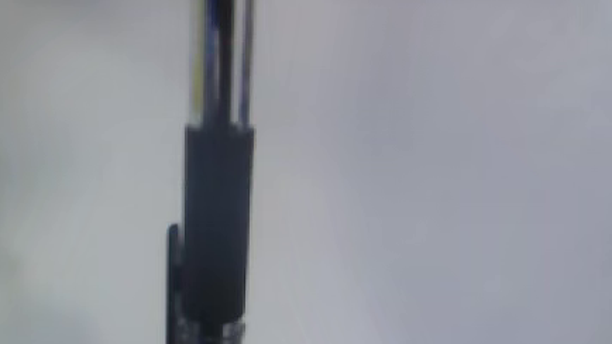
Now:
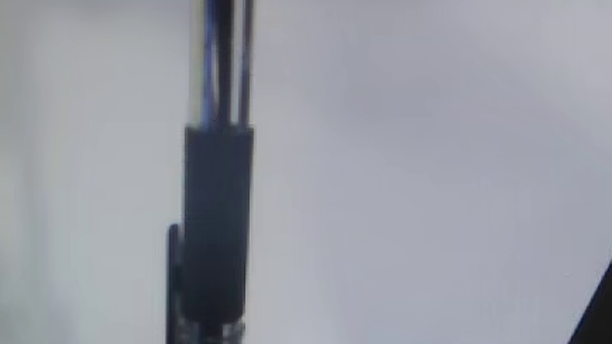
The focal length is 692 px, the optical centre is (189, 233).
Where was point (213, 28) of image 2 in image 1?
moved
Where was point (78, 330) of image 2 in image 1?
[105, 247]
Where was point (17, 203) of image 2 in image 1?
[56, 86]
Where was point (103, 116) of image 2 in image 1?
out of view
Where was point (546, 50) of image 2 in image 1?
out of view
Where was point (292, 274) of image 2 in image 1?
[368, 217]
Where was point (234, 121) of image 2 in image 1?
moved
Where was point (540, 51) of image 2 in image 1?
out of view
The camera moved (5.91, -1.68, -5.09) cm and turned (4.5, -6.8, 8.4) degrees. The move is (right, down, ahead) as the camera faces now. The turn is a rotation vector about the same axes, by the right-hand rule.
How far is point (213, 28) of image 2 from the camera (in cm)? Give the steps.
Same point in image 1: it moved, so can't triangulate
Estimated depth ≈ 9.2 cm
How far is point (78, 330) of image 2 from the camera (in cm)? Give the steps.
Same point in image 1: (105, 247)
Lens distortion: small
With the camera's turn undone = (105, 247) rotated by (-4.5, 6.8, -8.4) degrees = (194, 307)
Shift in x = 194 - 78 = 116 px
Pixels from centre = 194 - 189 = 5 px
Depth = (focal length · move right - pixels from centre · move ahead) / shift = (692 · 5.91 - 5 · (-5.09)) / 116 = (4089.72 - (-25.45)) / 116 = 4115.17 / 116 = 35.5 cm
